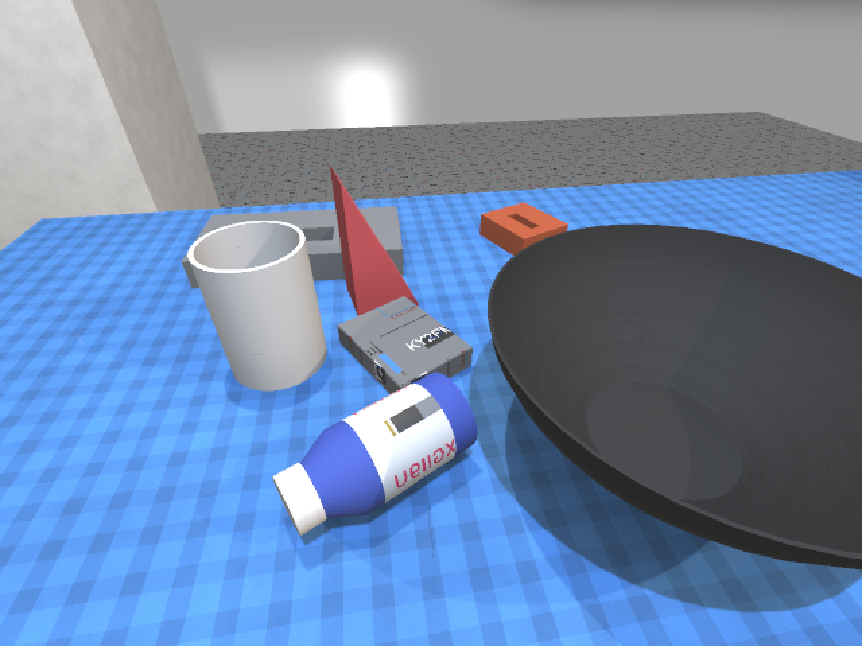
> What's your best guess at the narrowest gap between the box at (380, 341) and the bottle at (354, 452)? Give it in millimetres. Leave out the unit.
13
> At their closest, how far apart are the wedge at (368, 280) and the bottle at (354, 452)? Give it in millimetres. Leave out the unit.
113
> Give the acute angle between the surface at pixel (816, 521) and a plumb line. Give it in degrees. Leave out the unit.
44
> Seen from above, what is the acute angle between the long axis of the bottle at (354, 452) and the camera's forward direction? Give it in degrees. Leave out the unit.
53
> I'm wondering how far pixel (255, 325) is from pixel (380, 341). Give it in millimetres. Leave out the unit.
84
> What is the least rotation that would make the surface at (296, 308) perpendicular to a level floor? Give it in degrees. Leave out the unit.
0
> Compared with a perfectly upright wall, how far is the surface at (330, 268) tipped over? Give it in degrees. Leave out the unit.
0
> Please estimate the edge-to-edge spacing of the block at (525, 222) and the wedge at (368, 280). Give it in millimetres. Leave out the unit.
115
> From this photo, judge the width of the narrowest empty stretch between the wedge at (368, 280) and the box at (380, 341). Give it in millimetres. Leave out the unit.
8
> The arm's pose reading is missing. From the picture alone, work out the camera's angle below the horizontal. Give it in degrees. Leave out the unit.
38
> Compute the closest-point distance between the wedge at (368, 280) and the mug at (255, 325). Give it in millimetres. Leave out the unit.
36
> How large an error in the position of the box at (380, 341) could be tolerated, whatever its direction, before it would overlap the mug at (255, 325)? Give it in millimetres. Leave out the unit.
11
